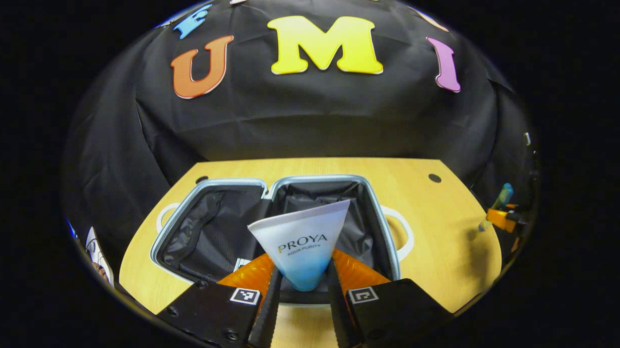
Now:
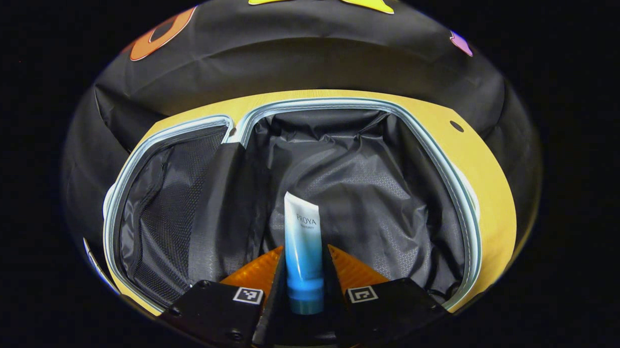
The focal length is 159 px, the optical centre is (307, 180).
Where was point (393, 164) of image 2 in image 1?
[357, 215]
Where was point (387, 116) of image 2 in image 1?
[358, 184]
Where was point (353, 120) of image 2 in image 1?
[336, 188]
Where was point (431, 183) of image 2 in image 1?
[374, 226]
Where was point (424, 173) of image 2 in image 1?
[371, 220]
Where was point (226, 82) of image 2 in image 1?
[258, 146]
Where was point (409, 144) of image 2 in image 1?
[367, 203]
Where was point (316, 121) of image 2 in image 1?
[313, 189]
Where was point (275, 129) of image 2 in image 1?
[289, 191]
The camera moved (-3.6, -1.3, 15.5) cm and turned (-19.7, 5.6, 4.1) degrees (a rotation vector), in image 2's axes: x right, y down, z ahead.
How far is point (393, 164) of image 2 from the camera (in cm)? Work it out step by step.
Same point in image 1: (357, 215)
Lens distortion: too large to triangulate
Depth ≈ 19.3 cm
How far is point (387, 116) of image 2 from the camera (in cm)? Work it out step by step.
Same point in image 1: (358, 184)
Lens distortion: too large to triangulate
Depth ≈ 19.5 cm
